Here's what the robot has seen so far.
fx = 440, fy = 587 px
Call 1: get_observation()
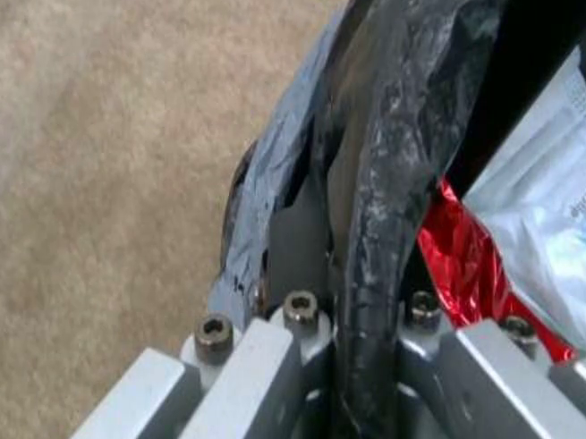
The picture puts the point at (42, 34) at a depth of 0.574m.
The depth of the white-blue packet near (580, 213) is 0.202m.
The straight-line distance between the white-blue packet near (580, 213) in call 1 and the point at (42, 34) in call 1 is 0.626m.
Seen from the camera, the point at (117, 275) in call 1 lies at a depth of 0.449m.
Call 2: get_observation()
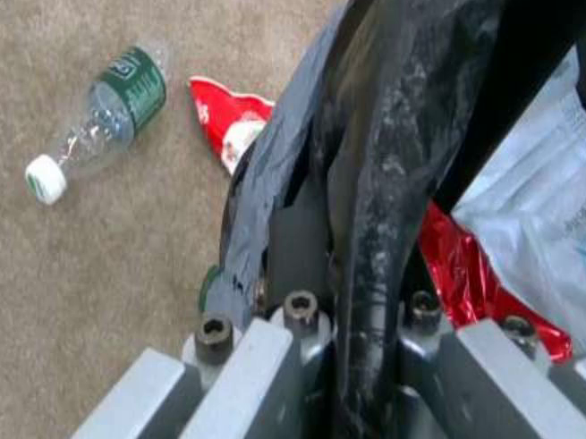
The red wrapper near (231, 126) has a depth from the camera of 0.520m.
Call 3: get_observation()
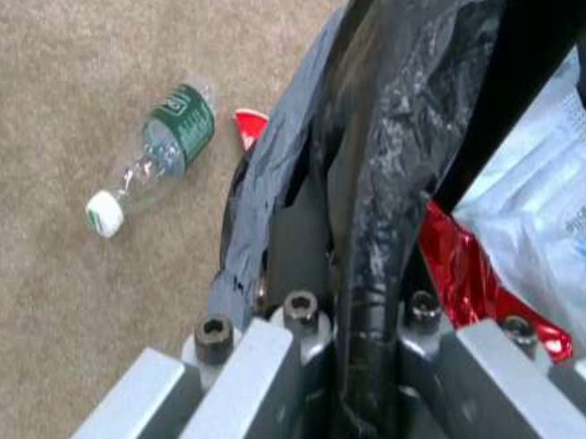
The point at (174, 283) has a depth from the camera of 0.464m.
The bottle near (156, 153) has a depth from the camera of 0.452m.
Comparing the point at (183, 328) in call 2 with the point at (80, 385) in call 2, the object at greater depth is the point at (183, 328) in call 2.
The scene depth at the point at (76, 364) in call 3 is 0.394m.
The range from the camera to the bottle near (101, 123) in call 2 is 0.427m.
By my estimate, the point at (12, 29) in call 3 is 0.457m from the camera.
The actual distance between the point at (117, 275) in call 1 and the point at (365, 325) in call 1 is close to 0.408m.
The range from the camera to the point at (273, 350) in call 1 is 0.083m.
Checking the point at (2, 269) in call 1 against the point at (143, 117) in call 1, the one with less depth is the point at (2, 269) in call 1.
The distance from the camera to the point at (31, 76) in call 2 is 0.444m.
